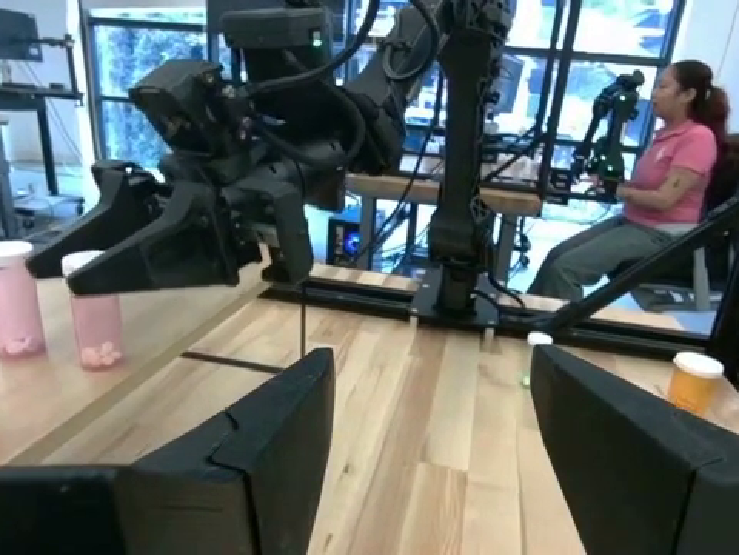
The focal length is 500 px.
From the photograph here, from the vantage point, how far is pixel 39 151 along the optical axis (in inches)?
151.87

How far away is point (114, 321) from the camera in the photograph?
0.280 meters

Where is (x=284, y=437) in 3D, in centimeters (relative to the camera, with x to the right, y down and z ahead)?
(-1.2, 2.2, 7.0)

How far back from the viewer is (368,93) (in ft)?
1.352

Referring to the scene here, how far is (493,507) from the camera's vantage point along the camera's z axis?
39.6 centimetres

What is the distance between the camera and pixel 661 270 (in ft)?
2.060

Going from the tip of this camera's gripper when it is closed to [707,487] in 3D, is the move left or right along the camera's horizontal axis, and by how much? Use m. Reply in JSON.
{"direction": "right", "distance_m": 0.024}

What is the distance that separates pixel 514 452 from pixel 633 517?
1.404ft

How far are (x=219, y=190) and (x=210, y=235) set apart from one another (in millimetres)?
25

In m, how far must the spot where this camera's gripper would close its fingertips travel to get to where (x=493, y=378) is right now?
0.510

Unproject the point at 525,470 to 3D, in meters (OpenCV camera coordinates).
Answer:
(0.140, 0.174, 0.440)

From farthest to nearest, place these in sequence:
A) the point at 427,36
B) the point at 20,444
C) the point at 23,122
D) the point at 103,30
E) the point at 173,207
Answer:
1. the point at 103,30
2. the point at 23,122
3. the point at 427,36
4. the point at 173,207
5. the point at 20,444

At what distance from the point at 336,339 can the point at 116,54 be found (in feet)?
16.407

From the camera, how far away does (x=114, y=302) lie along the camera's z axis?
0.277 m

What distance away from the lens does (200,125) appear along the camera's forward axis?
11.22 inches

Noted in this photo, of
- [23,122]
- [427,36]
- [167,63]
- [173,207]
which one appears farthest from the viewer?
[23,122]

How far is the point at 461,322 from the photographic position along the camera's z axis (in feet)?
2.284

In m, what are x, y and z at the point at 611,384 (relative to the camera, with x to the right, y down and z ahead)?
(0.041, 0.018, 0.082)

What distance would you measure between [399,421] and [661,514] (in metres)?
0.451

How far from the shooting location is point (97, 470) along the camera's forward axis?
0.036 meters

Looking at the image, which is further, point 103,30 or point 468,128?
point 103,30

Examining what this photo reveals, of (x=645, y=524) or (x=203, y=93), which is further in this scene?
(x=203, y=93)

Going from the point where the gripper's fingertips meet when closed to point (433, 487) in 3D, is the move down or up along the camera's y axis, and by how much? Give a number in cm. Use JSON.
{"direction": "down", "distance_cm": 15.6}

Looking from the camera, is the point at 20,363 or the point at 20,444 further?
the point at 20,363

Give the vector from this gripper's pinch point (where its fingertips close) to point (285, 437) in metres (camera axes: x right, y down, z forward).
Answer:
(-0.026, 0.003, -0.038)

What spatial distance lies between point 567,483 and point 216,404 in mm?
468

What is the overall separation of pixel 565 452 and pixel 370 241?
2064mm
